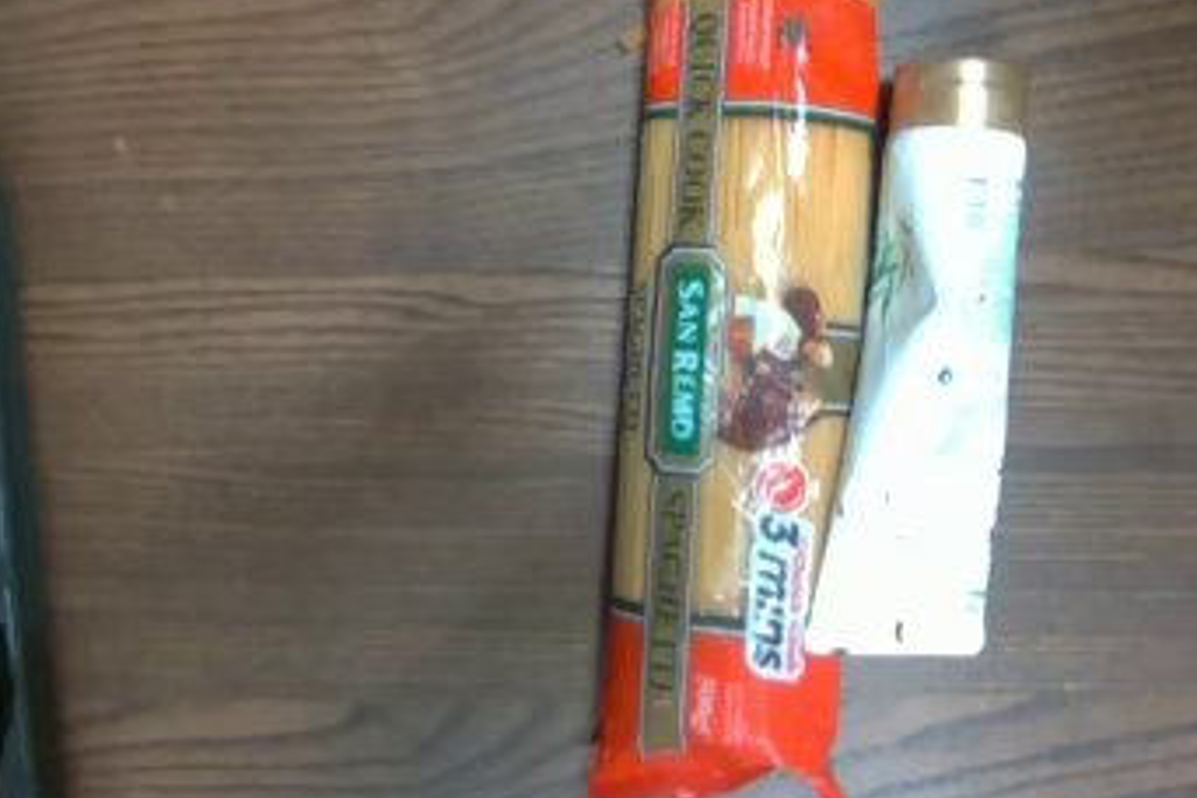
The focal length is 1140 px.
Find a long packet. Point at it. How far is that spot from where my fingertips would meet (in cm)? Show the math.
Where the fingertips would meet: at (579, 651), depth ≈ 9.5 cm
Long packet: at (754, 190), depth ≈ 40.4 cm
Forward = object depth - fingertip depth = 40.4 - 9.5 = 30.9 cm
Right of the fingertips ≈ 5.9 cm
Down from the fingertips ≈ -5.4 cm
Straight-line distance = √(forward² + right² + down²) = √(30.9² + 5.9² + (-5.4)²) = 31.9 cm
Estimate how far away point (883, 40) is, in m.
0.442
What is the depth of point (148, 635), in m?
0.441
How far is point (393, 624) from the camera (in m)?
0.435
